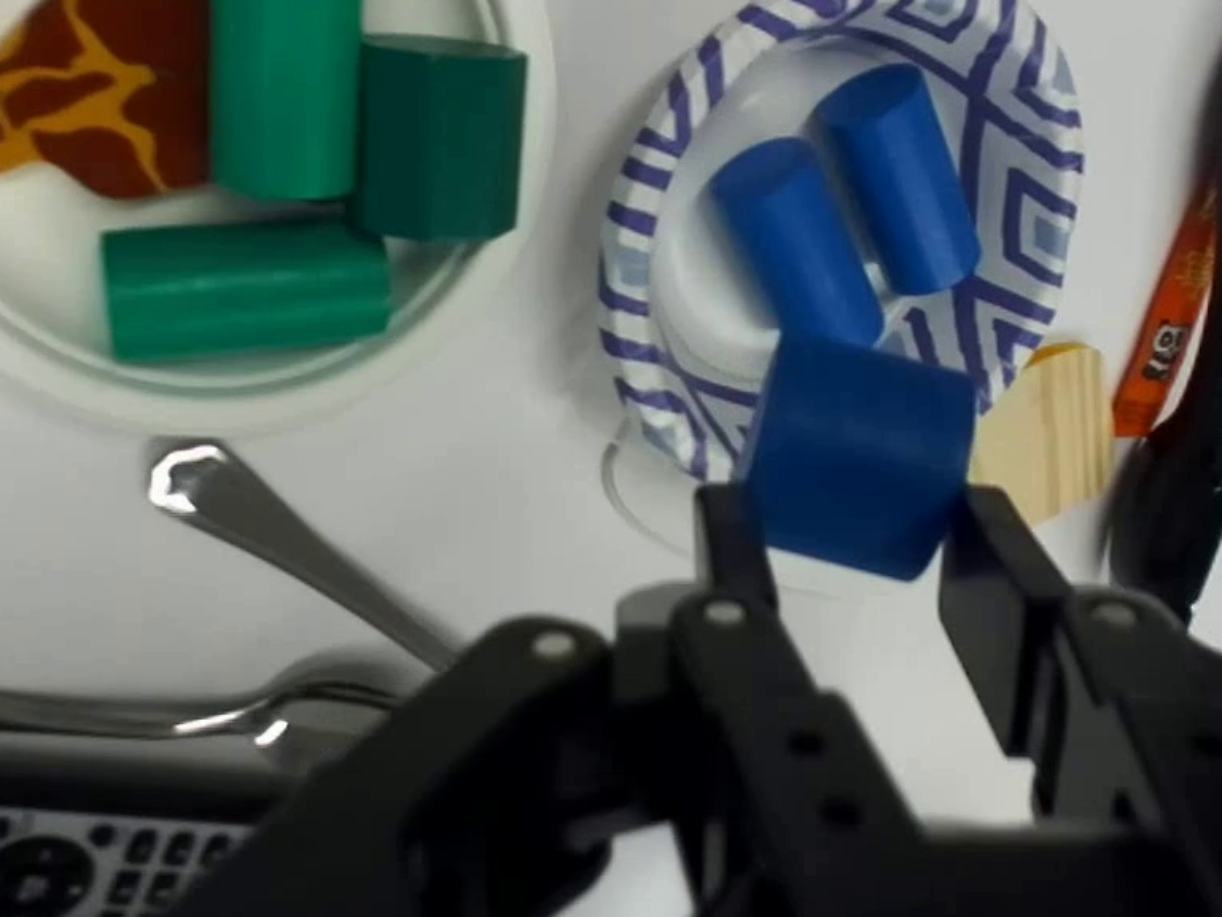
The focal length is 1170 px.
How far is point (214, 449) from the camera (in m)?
0.294
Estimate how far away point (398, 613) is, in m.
0.336
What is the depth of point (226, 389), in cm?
27.4
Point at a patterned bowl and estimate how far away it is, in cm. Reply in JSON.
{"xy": [904, 5], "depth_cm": 28.2}
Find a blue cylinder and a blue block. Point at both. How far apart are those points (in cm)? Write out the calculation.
Blue cylinder: at (875, 113), depth ≈ 30.3 cm
Blue block: at (855, 456), depth ≈ 16.6 cm
Gap across the image ≈ 9.2 cm
Depth gap = 30.3 − 16.6 = 13.7 cm
Straight-line distance = √(gap across the image² + depth gap²) = √(9.2² + 13.7²) = 16.5 cm
